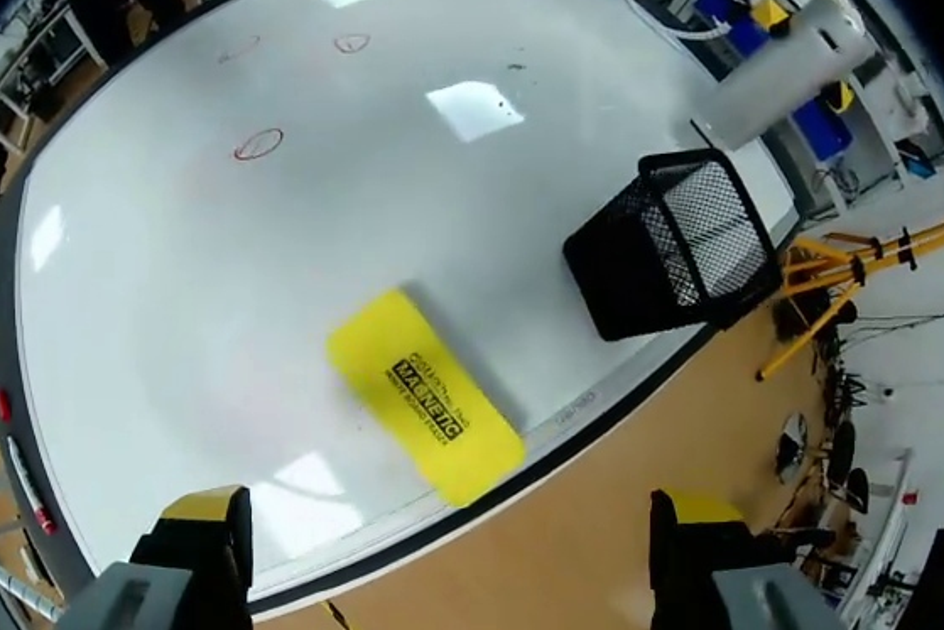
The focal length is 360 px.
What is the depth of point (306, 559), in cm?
17.7
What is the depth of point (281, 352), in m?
0.190
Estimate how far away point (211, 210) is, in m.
0.194
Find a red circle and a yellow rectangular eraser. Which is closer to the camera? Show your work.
Red circle: at (264, 142), depth ≈ 20.3 cm
Yellow rectangular eraser: at (387, 350), depth ≈ 17.1 cm
Depths: 17.1 < 20.3
Answer: yellow rectangular eraser
